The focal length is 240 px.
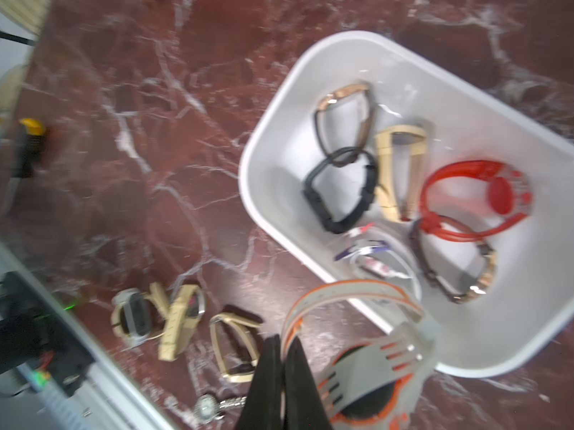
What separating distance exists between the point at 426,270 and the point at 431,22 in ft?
0.702

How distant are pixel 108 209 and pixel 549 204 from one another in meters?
0.464

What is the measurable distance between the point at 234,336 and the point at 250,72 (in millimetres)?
287

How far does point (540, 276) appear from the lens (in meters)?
0.186

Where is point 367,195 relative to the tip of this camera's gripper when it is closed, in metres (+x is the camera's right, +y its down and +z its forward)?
(0.077, -0.066, 0.130)

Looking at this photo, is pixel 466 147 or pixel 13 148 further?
pixel 13 148

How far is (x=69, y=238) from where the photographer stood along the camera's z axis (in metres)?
0.344

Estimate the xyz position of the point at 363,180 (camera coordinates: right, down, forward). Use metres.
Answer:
(0.076, -0.033, 0.244)

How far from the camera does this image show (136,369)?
0.324 m

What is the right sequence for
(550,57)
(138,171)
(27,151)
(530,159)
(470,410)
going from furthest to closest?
(27,151), (138,171), (470,410), (550,57), (530,159)

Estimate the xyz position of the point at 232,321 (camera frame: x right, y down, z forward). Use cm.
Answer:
(-6.2, 11.2, 27.5)

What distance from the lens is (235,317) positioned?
277 millimetres

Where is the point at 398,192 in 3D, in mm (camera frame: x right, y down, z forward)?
(107, -21, 238)

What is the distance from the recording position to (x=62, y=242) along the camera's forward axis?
347mm

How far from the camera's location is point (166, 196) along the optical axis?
30.4cm

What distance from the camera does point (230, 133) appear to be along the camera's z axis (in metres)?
0.280

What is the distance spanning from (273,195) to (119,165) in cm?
22.8

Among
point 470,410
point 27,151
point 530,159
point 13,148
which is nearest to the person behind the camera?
point 530,159

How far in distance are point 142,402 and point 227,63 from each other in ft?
1.385

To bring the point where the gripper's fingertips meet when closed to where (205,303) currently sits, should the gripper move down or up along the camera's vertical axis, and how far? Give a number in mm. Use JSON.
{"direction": "down", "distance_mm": 52}

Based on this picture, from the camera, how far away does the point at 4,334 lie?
0.298 m

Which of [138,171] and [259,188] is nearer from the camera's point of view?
[259,188]

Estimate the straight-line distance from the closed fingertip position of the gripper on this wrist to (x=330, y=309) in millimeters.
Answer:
178

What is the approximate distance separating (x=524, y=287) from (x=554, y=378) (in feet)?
0.324

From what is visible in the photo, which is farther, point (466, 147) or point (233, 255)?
point (233, 255)

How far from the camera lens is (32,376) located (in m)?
0.367

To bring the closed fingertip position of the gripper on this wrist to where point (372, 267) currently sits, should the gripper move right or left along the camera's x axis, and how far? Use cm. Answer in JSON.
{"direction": "right", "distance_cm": 7.8}
